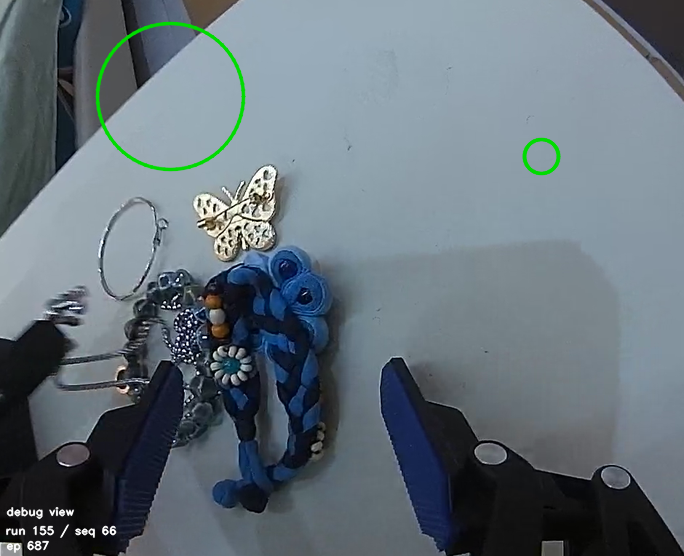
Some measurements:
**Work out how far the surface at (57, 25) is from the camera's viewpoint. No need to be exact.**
63 centimetres

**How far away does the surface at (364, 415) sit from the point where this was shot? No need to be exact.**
13 centimetres

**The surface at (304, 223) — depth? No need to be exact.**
16 centimetres

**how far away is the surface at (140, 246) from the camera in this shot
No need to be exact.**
19 centimetres

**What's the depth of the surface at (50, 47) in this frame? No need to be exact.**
59 centimetres

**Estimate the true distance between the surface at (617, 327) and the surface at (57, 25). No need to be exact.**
95 centimetres

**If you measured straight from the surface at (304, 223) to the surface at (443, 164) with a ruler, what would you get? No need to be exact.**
5 centimetres

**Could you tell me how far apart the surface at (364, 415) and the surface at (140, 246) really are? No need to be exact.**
13 centimetres

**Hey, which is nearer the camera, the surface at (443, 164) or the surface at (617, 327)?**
the surface at (617, 327)

